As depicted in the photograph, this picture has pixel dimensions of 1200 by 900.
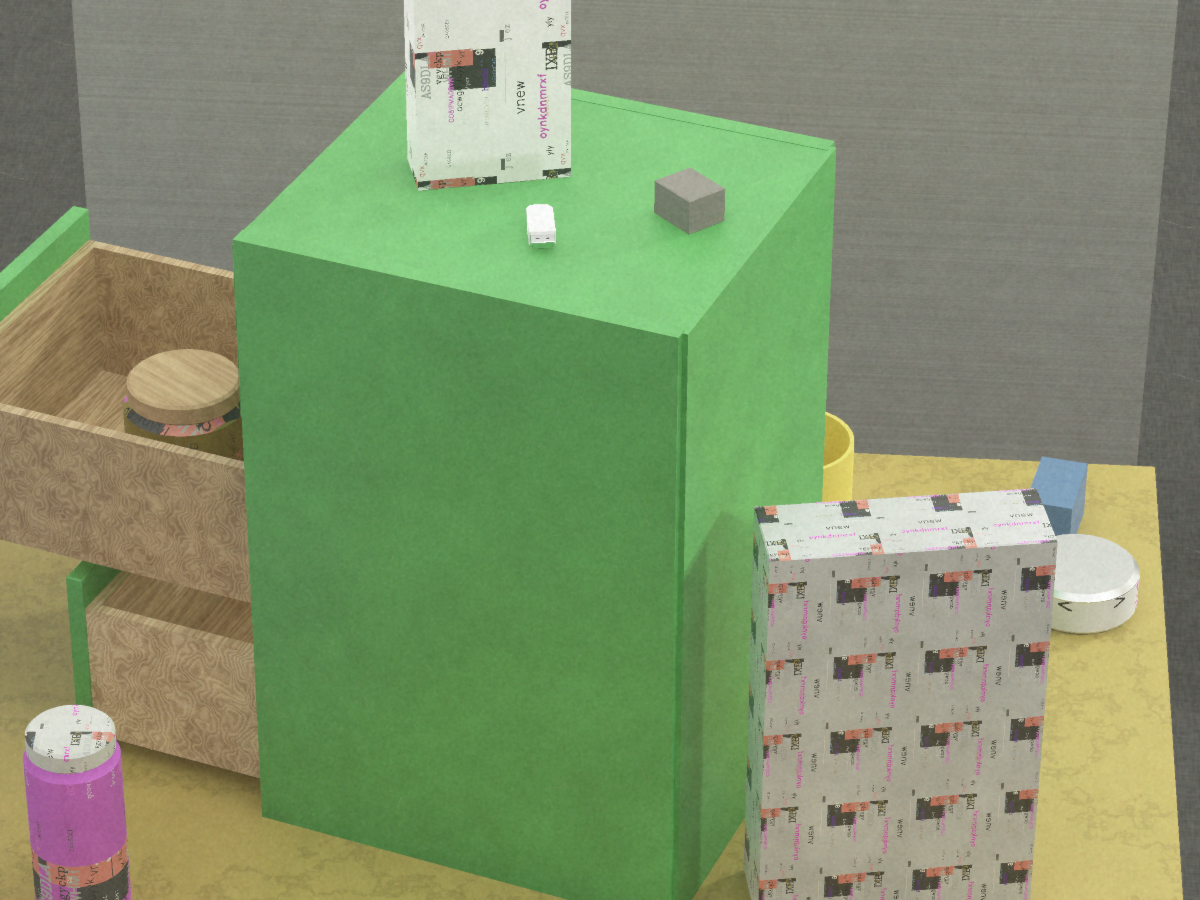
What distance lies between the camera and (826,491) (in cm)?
289.2

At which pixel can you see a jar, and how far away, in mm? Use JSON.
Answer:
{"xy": [76, 806], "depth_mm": 2546}

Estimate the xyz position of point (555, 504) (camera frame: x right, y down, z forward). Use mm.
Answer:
(-27, 33, 2489)

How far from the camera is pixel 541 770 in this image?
260.3 cm

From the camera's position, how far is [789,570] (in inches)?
97.60

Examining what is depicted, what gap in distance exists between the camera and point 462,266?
246.0 cm

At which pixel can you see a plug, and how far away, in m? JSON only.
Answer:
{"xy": [540, 226], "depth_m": 2.482}

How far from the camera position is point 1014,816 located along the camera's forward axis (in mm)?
2604

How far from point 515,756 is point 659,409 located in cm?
30.0

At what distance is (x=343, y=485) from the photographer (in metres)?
2.549

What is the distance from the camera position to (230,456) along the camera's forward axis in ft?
8.831

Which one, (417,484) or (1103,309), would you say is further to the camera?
(1103,309)

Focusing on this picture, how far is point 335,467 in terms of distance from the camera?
2544mm

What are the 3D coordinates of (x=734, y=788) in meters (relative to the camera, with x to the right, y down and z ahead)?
(0.088, 0.223, 2.687)

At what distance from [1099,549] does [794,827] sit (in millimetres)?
452

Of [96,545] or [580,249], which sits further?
[96,545]

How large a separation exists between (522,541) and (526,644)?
0.077m

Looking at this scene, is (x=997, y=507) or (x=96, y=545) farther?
(x=96, y=545)

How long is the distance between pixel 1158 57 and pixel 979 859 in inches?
34.25
